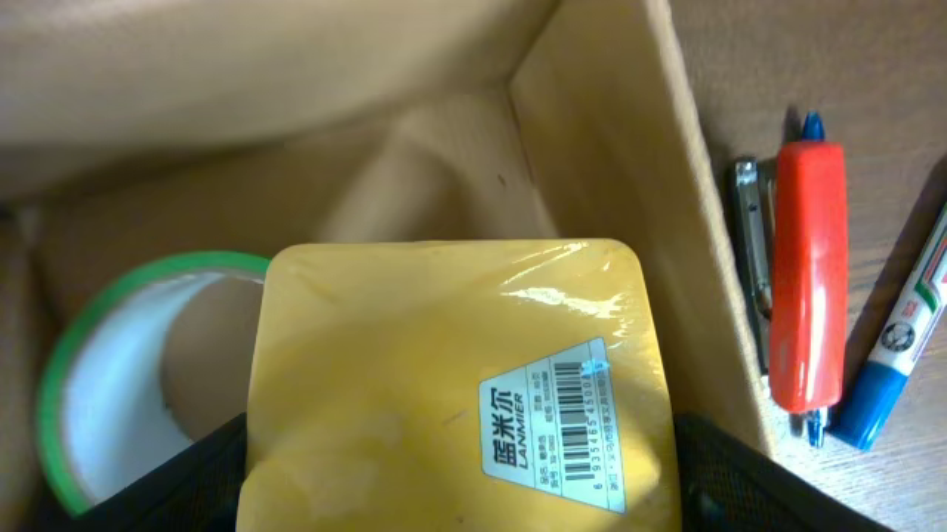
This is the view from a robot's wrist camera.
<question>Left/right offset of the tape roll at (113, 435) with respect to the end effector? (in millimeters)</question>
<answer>106 left</answer>
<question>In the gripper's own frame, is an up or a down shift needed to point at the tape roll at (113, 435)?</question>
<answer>down</answer>
